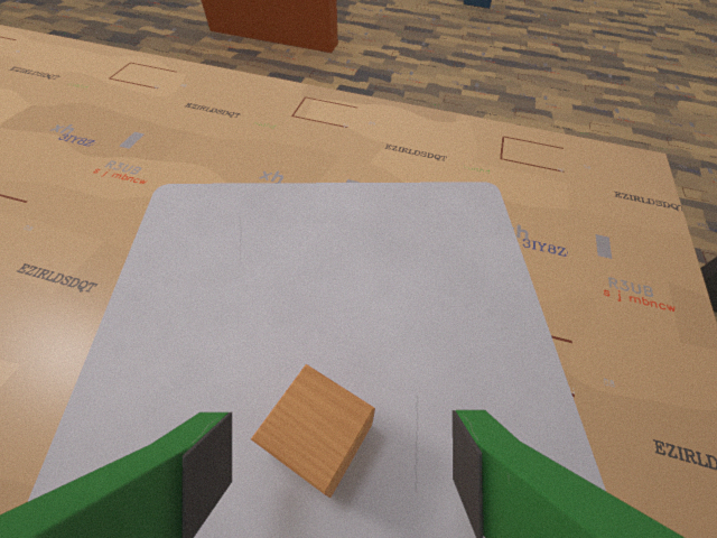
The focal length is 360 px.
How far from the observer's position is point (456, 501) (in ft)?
0.523

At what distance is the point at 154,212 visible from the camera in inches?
10.06

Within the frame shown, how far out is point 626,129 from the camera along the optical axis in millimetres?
1676

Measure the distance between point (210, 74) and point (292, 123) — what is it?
0.383ft

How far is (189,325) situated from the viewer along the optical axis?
208 millimetres

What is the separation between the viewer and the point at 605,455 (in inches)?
6.67

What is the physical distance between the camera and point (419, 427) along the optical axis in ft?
0.580

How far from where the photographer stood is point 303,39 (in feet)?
6.627

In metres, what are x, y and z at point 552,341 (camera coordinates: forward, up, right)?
(0.202, -0.042, 0.112)

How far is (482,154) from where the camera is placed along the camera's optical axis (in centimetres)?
29.6

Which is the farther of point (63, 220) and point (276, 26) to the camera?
point (276, 26)

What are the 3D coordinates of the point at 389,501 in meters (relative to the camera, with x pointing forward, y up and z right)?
(0.160, -0.104, 0.014)

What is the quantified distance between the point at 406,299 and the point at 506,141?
0.609ft

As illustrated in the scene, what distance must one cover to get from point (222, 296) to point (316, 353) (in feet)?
0.224

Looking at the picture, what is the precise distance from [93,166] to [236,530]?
0.892 feet

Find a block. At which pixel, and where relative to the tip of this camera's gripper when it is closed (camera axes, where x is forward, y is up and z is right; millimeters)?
(316, 429), offset (36, -11, -12)
